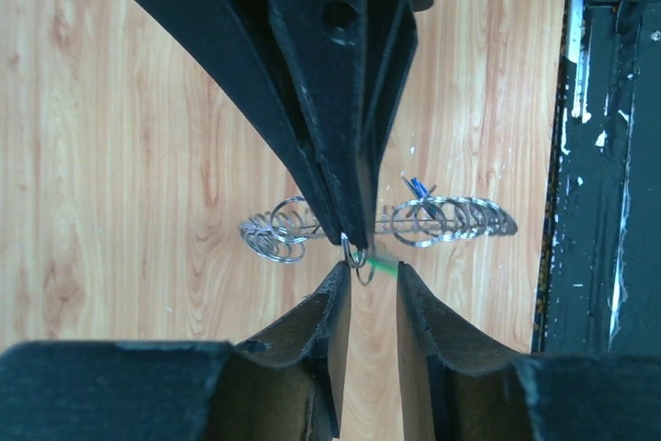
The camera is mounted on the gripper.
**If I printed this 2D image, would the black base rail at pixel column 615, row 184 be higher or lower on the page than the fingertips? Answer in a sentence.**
In the 2D image, the black base rail at pixel column 615, row 184 appears higher than the fingertips.

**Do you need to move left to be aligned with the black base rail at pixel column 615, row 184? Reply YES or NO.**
NO

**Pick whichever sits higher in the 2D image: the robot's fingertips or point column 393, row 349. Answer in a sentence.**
In the 2D image, the robot's fingertips appear higher than point column 393, row 349.

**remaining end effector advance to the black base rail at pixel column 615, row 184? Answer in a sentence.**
Depth-wise, along the approach, the black base rail at pixel column 615, row 184 lies in front of the fingers by 19.5 cm.

